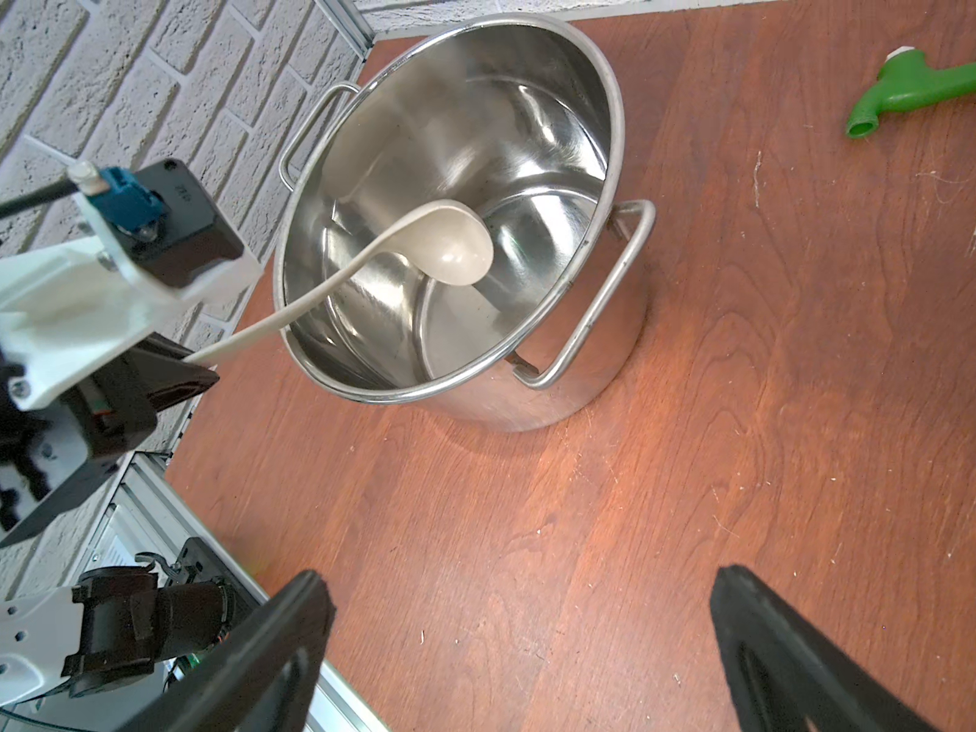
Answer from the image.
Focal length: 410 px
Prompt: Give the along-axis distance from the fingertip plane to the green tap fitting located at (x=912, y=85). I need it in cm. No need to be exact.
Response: 30 centimetres.

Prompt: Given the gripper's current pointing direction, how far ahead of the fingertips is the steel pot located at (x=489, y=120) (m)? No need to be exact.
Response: Around 0.37 metres forward.

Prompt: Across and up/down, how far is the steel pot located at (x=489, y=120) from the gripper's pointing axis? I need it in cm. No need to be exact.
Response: Go 4 centimetres left and 10 centimetres up.

